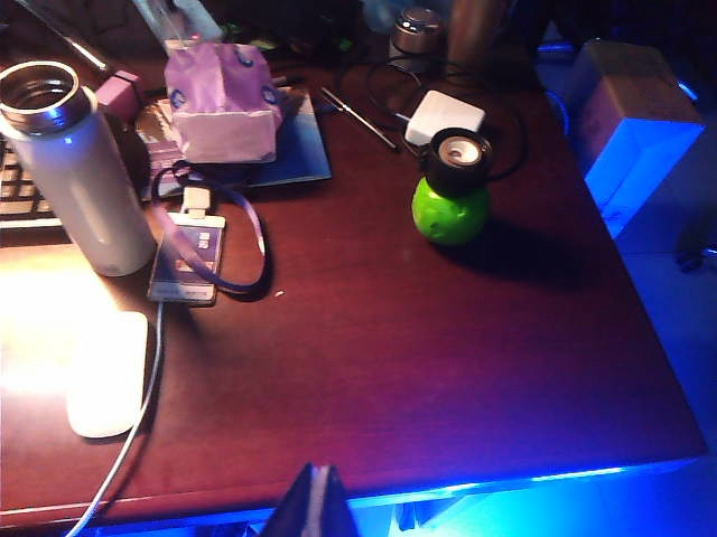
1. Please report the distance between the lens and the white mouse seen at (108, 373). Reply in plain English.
17.3 inches, roughly.
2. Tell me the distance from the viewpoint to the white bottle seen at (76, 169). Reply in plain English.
The white bottle seen at (76, 169) sits about 15.0 inches away.
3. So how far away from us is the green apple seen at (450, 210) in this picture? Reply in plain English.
The camera is 19.8 inches from the green apple seen at (450, 210).
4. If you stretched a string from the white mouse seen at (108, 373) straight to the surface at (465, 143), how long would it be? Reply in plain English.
Straight line: 15.1 inches.
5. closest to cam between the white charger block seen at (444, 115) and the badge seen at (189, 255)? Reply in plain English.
The badge is closest.
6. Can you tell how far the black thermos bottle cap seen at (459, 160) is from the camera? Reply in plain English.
Around 18.8 inches.
